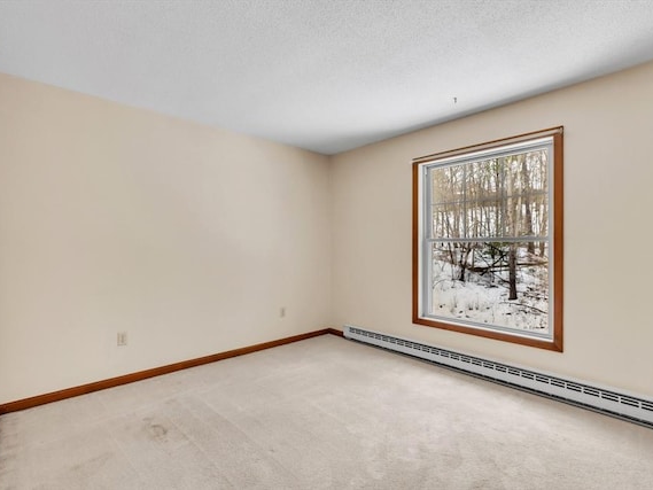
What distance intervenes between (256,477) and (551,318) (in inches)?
100

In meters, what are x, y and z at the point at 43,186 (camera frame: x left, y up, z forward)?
(2.15, 0.44, 2.83)

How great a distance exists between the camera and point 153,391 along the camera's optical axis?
3.01 metres

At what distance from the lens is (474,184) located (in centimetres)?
356

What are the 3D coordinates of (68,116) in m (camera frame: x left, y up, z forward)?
(2.04, 1.02, 2.94)

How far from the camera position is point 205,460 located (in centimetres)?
205

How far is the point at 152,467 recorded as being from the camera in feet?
6.56

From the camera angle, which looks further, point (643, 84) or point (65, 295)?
point (65, 295)

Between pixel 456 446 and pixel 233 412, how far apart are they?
59.5 inches

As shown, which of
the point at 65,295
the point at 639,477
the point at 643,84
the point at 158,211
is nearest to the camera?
the point at 639,477

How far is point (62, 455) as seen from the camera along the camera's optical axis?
7.01 ft

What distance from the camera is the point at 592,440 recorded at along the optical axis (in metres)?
2.16

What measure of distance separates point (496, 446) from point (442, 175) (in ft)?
8.55

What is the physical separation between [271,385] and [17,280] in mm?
2045

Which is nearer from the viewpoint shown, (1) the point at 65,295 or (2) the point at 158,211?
(1) the point at 65,295

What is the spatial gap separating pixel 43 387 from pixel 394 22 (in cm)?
350

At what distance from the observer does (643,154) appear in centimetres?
242

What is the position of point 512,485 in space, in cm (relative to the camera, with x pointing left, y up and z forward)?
(-92, -119, 176)

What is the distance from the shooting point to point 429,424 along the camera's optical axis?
2.40 m

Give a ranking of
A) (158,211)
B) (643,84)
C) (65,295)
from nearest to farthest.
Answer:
(643,84) < (65,295) < (158,211)

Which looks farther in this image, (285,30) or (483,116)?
(483,116)

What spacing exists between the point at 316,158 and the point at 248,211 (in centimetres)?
129

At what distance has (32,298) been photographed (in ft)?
9.06
